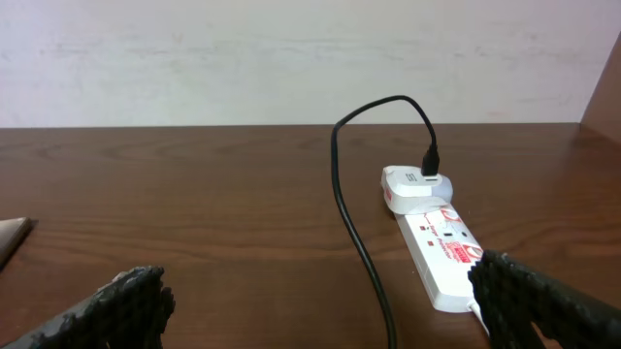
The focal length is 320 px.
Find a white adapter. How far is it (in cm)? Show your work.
Pixel: (442, 245)
Opposite edges: (407, 167), (472, 310)
Size in the image = √((472 − 407)² + (310 − 167)²) = 157 px
True size ≈ 15.5 cm
Depth = focal length × true size ÷ size in the image = 320 × 15.5 ÷ 157 = 31.6 cm
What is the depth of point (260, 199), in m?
0.41
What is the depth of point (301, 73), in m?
0.57
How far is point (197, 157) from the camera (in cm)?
51.1
